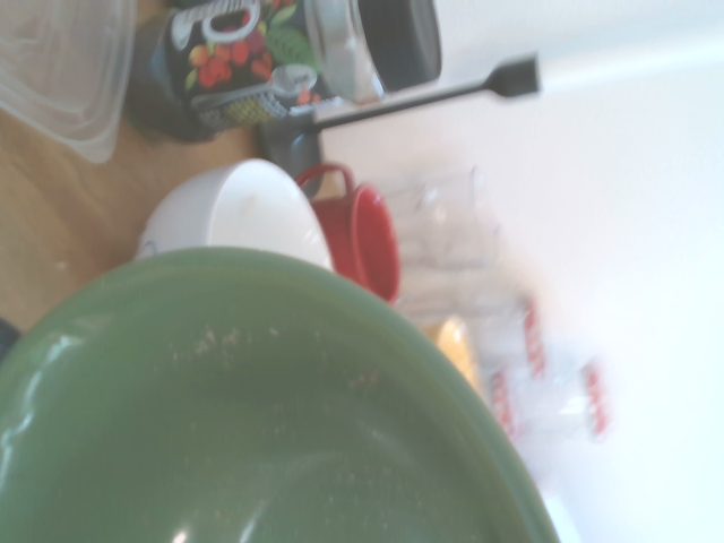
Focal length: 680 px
Query: Measure pixel (179,65) to pixel (422,157), straight line. Report lengths in cm. Digits only.
Result: 42.8
Query: Can you see whether pixel (422,157) or pixel (179,210) is farther from the camera?
Result: pixel (422,157)
Query: Give the depth of pixel (79,208) relative to the camera. Report lengths in cm. Digits only.
Result: 30.8
Query: What depth does the camera see pixel (179,65) at (cm)? Digits only.
Result: 32.2
